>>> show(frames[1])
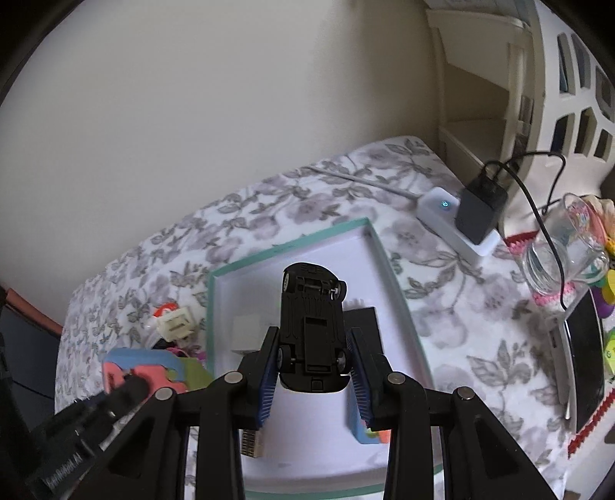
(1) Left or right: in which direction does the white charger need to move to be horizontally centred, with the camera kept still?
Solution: Left
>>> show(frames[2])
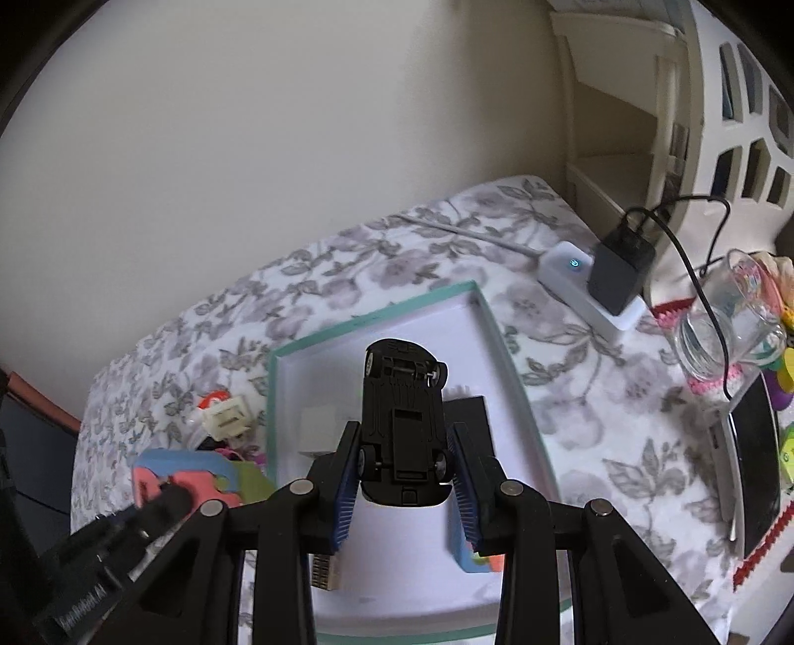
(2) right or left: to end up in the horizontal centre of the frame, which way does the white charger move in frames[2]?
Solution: Left
